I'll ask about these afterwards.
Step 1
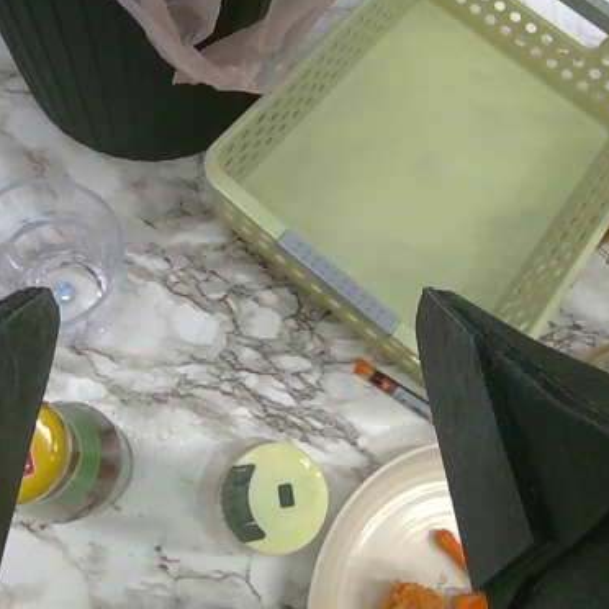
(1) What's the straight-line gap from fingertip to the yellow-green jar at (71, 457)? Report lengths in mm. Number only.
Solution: 115
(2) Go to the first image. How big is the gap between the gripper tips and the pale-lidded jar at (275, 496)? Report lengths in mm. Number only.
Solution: 168
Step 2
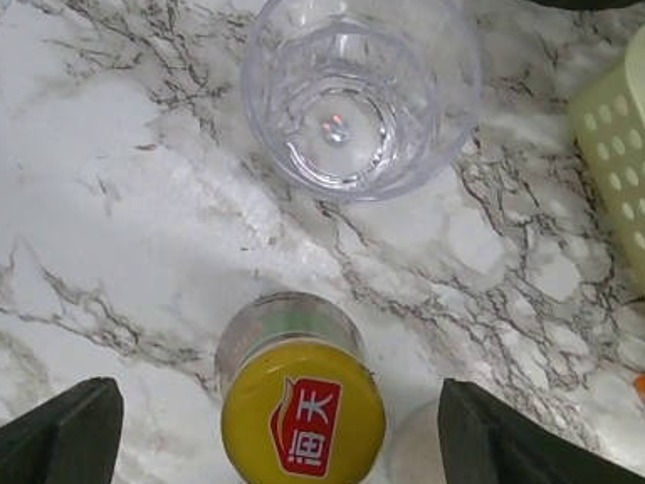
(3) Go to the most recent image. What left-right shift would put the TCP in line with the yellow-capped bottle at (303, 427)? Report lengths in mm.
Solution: right 6
